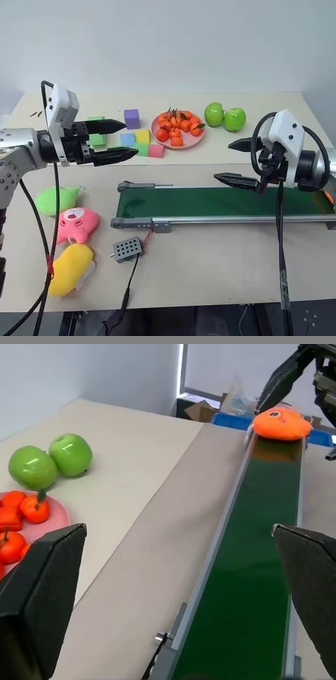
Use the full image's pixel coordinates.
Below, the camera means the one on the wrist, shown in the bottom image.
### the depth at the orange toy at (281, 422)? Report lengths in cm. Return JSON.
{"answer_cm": 50.4}

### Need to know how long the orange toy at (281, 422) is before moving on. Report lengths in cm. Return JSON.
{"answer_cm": 11.0}

